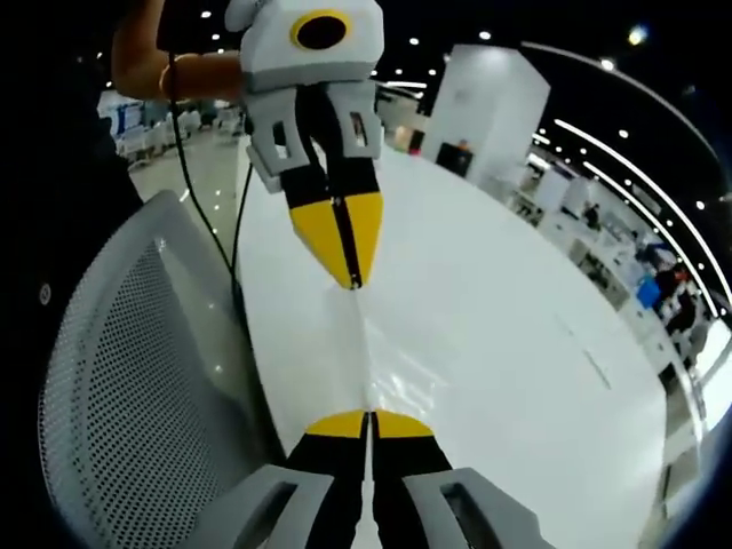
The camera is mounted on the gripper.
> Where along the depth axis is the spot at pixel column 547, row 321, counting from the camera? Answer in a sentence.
The camera depth at the spot at pixel column 547, row 321 is 0.404 meters.
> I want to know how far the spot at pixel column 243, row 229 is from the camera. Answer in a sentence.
Relative to the camera, the spot at pixel column 243, row 229 sits at a depth of 0.388 meters.
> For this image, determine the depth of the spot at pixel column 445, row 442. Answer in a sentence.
Measured from the camera, the spot at pixel column 445, row 442 is 0.207 meters away.
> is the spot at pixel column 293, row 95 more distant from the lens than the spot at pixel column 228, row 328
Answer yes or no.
no
